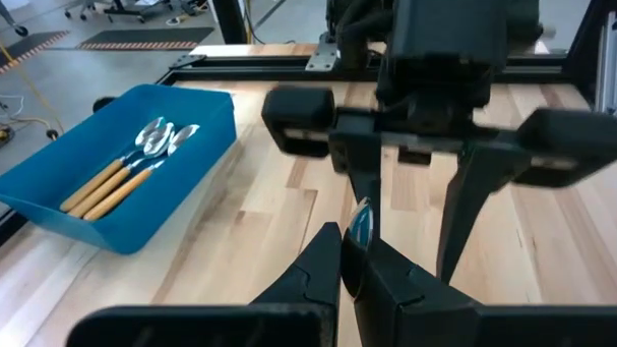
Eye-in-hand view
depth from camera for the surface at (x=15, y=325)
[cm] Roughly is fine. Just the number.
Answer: 32
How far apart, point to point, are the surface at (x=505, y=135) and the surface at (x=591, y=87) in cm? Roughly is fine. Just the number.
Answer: 46
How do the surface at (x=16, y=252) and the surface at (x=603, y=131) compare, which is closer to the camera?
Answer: surface at (x=603, y=131)
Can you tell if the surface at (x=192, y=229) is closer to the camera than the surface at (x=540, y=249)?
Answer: No.
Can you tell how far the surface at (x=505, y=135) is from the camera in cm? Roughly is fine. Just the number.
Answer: 18
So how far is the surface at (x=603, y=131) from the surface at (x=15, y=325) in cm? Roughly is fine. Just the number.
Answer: 48
